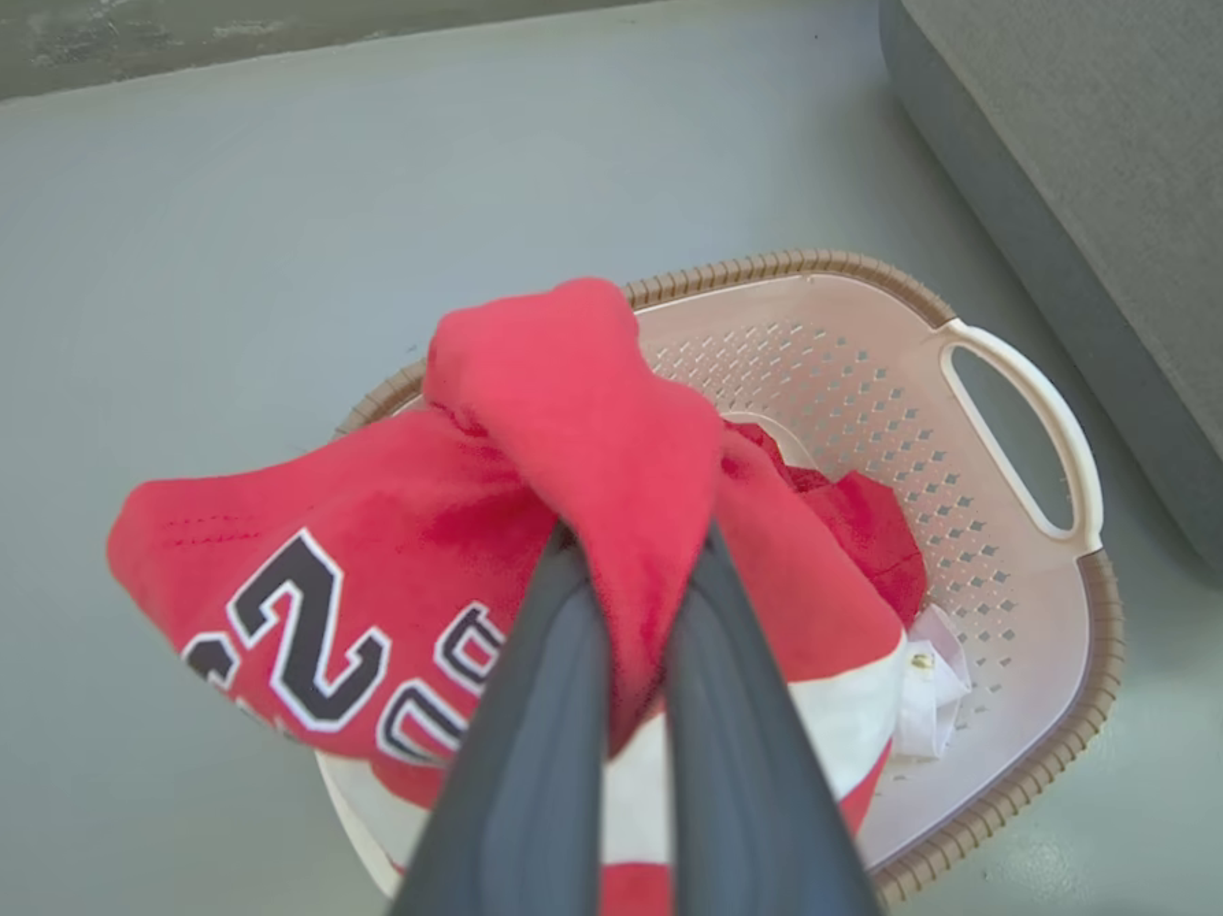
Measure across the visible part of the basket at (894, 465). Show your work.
Real size ≈ 22.5 cm
Edges: (803, 252), (1036, 794)
Size in pixels = √((1036 − 803)² + (794 − 252)²) = 590 px
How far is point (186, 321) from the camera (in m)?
0.388
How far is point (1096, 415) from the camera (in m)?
0.469
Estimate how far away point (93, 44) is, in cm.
40.7
